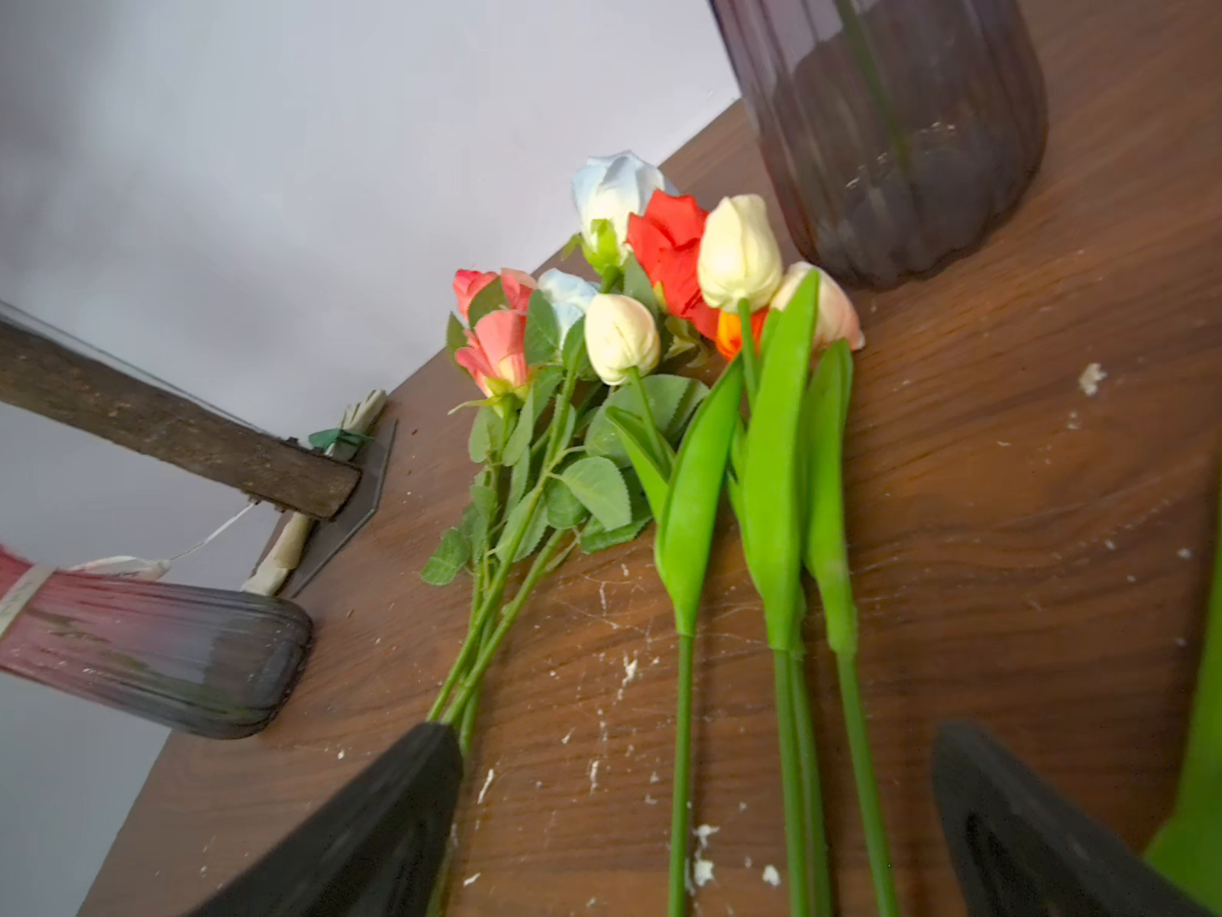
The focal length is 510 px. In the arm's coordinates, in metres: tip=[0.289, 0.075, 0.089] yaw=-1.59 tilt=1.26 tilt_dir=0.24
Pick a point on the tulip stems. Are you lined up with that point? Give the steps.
Tulip stems: pixel (789, 755)
Going straight down, the gripper lands at: (867, 817)
Error right in the image ≈ -0.013 m
Error up in the image ≈ 0.014 m
Image right, in the arm's axes = (cos(yaw), sin(yaw)) = (cos(-1.59), sin(-1.59)) = (-0.019, -1.000)
Image up, in the arm's axes = (-sin(yaw), cos(yaw)) = (1.000, -0.019)
Move = error right · image right + error up · image up = -0.013 · (-0.019, -1.000) + 0.014 · (1.000, -0.019) = (0.014, 0.013) m
Goal = tip + move = (0.289, 0.075) + (0.014, 0.013) = (0.303, 0.088) m
Distance to move = √(0.014² + 0.013²) = 0.019 m
Lined up (within 0.02 m)? 0.019 < 0.02, so yes
